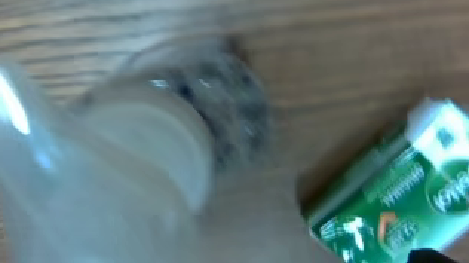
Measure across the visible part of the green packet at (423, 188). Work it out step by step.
Real span: about 5.5 cm
Endpoints: (385, 139), (460, 235)
Span in pixels = sqrt((460 - 385)^2 + (235 - 139)^2) = 122 px
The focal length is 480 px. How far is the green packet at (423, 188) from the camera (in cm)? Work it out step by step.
Depth = focal length * real span / span in pixels = 480 * 5.5 / 122 = 21.6 cm
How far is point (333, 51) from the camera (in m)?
0.24
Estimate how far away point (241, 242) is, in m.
0.26
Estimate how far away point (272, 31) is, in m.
0.24
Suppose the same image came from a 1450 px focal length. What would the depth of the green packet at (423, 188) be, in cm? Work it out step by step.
Depth = focal length * real span / span in pixels = 1450 * 5.5 / 122 = 65.4 cm
